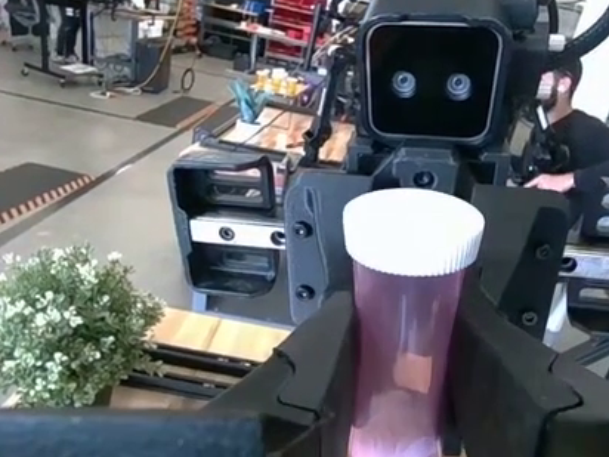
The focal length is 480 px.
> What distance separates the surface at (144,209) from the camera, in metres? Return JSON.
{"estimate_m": 2.94}
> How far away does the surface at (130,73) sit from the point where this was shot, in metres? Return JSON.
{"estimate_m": 5.27}
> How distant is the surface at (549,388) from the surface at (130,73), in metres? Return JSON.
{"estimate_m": 5.76}
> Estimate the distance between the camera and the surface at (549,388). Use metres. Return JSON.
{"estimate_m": 0.06}
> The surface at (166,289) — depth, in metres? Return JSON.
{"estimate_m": 2.26}
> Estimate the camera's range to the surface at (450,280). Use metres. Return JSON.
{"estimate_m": 0.09}
